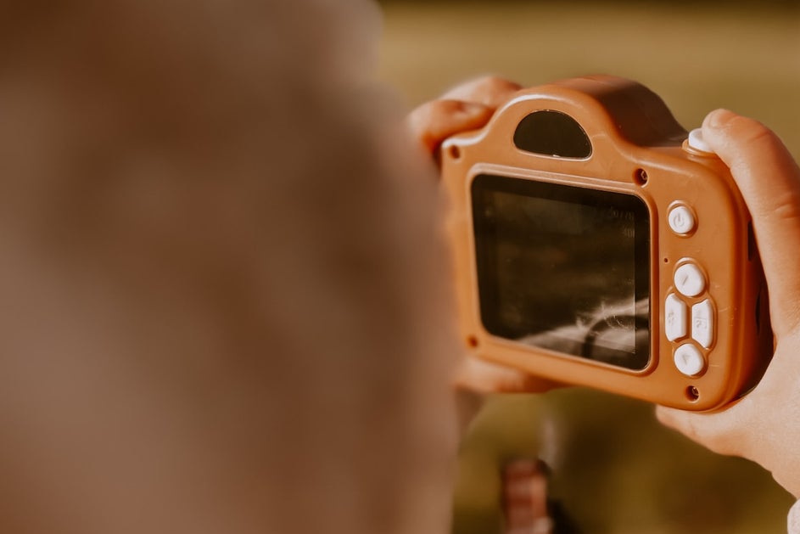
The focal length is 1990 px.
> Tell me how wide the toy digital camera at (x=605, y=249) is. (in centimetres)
approximately 8.0 centimetres
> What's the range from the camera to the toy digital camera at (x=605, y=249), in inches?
approximately 17.1 inches
